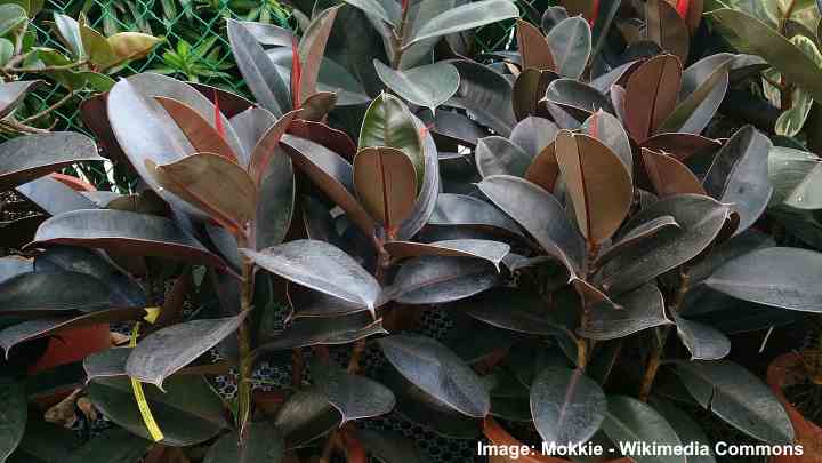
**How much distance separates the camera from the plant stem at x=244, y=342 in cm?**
143 centimeters

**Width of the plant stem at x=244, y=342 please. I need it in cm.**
1 centimeter

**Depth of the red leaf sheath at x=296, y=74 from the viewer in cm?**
147 centimeters

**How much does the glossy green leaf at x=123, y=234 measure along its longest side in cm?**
21 centimeters

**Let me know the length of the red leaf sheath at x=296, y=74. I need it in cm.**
9 centimeters

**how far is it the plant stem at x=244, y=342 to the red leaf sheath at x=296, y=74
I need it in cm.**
34 centimeters

